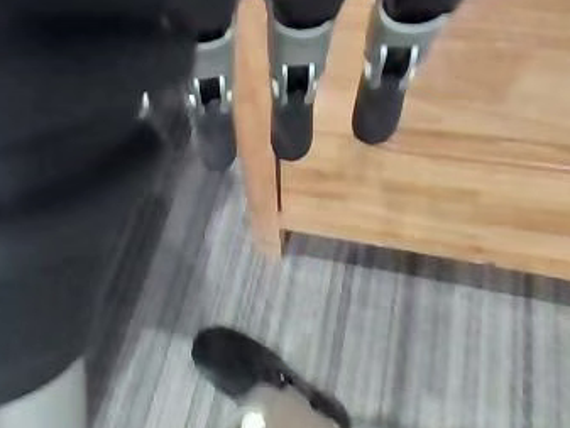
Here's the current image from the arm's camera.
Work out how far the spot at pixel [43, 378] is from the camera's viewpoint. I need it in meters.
0.116
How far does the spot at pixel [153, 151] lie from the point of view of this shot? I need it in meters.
0.097
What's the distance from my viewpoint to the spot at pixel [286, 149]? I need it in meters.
0.217
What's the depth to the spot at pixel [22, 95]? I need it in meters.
0.061
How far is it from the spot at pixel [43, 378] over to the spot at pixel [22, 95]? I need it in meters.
0.080
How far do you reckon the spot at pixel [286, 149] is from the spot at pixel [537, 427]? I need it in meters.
0.663
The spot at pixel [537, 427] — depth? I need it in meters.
0.724
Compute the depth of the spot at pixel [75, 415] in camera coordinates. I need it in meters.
0.141
